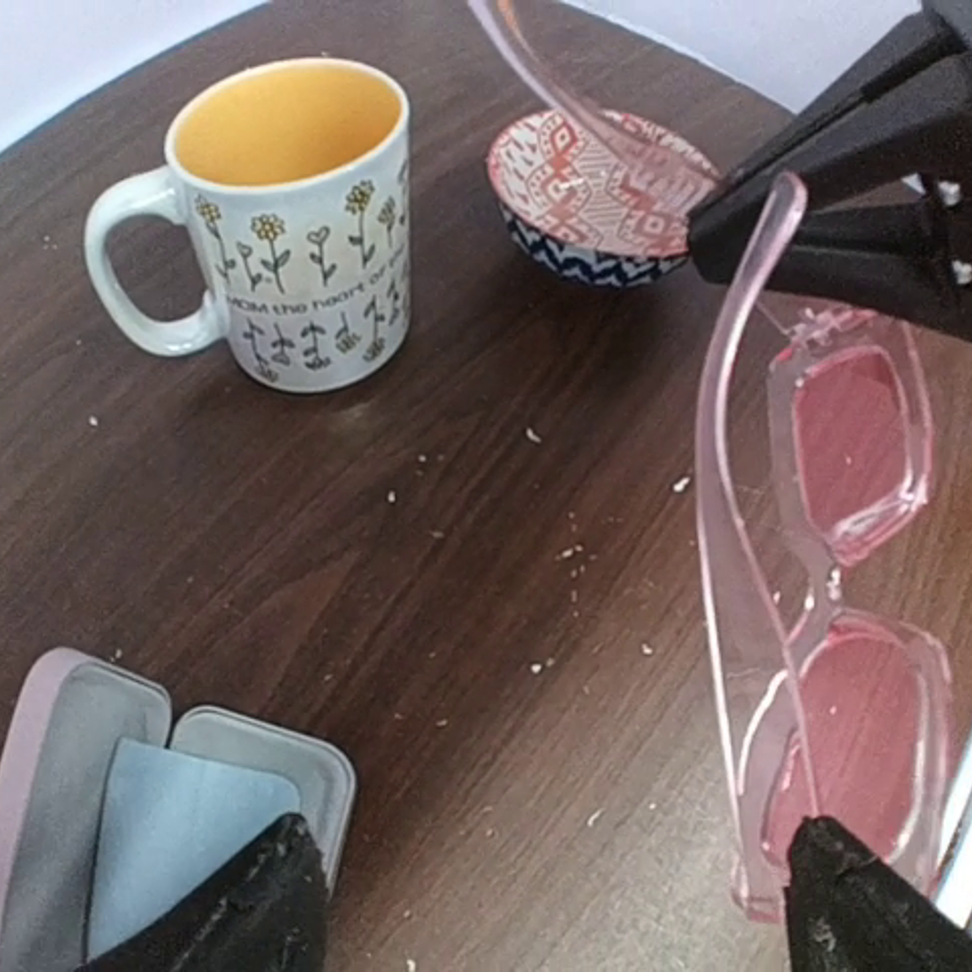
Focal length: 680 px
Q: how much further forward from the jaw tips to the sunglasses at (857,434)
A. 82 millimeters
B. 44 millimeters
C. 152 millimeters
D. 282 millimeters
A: A
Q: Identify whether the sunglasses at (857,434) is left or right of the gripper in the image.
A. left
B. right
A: B
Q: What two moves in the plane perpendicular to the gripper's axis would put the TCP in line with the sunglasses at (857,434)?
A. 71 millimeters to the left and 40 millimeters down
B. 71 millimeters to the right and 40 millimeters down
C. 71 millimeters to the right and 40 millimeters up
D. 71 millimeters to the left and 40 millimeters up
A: C
